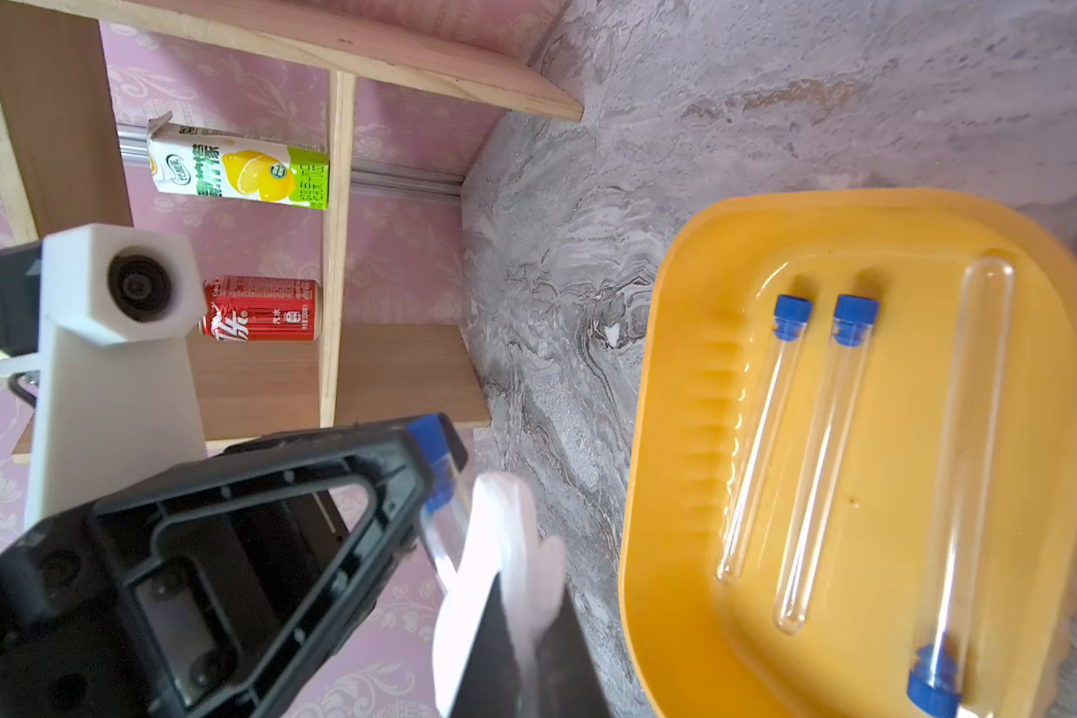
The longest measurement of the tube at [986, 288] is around 6.4 inches.
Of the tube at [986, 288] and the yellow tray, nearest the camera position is the tube.
